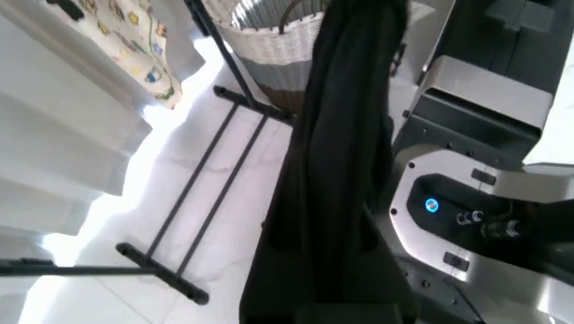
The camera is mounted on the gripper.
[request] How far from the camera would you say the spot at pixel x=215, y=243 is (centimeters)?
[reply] The camera is 109cm from the spot at pixel x=215, y=243.
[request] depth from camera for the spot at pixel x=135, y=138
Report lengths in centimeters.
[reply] About 122cm.
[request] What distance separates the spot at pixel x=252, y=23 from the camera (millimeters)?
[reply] 1062mm.
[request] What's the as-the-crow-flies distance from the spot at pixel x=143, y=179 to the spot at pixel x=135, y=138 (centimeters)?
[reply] Around 17cm, point to point.
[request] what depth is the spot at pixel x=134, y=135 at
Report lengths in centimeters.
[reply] It's about 122cm away.
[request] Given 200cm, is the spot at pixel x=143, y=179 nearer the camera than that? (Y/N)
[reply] Y
